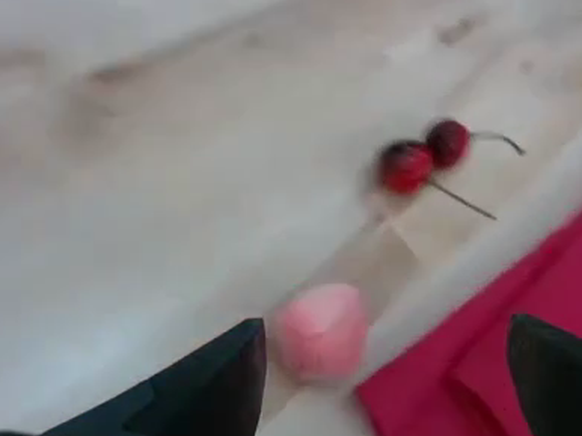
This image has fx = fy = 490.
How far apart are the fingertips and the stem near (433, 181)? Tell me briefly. About 11.8 cm.
